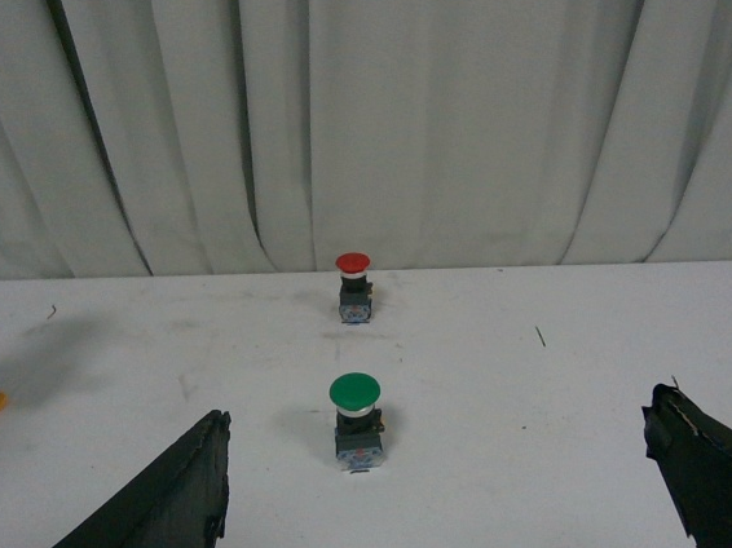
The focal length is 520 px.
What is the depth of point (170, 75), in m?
0.534
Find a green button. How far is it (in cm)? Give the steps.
Position in the image: (355, 390)
Edges: (330, 391), (379, 391)
Span in the image = 379 - 330 = 49 px
Actual span ≈ 3.9 cm
Depth = focal length × actual span / span in the image = 520 × 3.9 / 49 = 41.4 cm
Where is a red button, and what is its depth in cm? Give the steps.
Position in the image: (355, 261)
Edges: (335, 263), (369, 263)
Span in the image = 369 - 335 = 34 px
Actual span ≈ 3.7 cm
Depth = focal length × actual span / span in the image = 520 × 3.7 / 34 = 56.6 cm
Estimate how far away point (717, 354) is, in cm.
53.3
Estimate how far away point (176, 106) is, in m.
0.553
